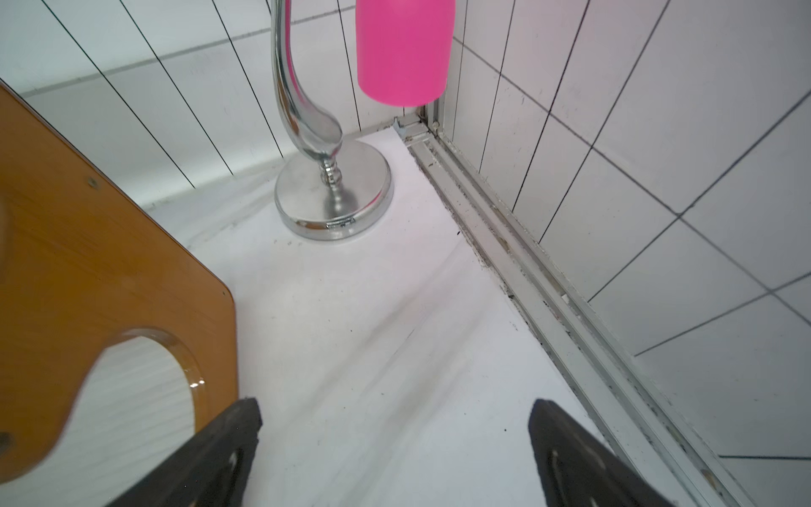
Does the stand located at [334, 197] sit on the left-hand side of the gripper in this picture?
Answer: Yes.
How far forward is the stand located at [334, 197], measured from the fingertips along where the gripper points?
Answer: 26.5 centimeters.
